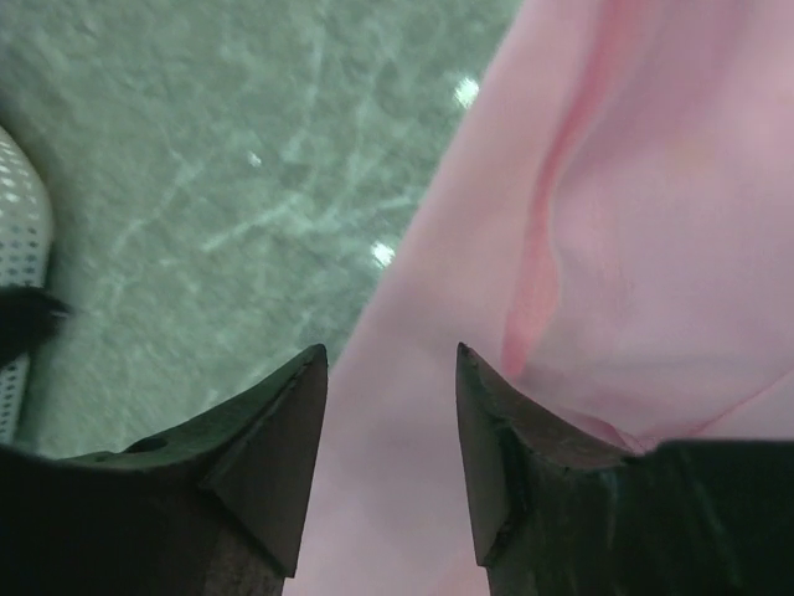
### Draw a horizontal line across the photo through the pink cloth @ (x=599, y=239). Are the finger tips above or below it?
In the photo, the finger tips are below the pink cloth @ (x=599, y=239).

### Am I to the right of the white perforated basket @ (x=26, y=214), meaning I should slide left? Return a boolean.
True

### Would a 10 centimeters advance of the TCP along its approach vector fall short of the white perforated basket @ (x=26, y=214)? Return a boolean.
True

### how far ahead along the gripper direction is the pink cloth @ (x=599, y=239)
0.042 meters in the pointing direction.

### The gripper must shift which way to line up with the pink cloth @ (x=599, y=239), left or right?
Right, as far as I can tell.

